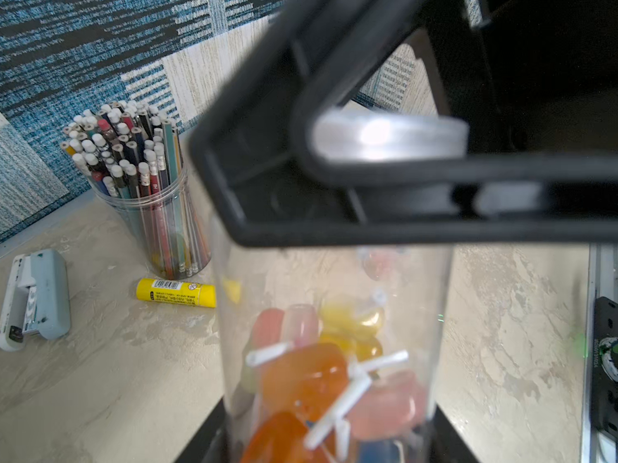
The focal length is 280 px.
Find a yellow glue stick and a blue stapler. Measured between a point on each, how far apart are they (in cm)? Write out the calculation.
Yellow glue stick: pixel (154, 290), depth ≈ 32.2 cm
Blue stapler: pixel (35, 310), depth ≈ 28.8 cm
Offset in the image plane ≈ 10.4 cm
Depth offset = 32.2 − 28.8 = 3.4 cm
Distance = √(offset in the image plane² + depth offset²) = √(10.4² + 3.4²) = 10.9 cm
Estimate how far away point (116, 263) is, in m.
0.356
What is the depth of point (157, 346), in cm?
31.4
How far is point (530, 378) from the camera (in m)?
0.360
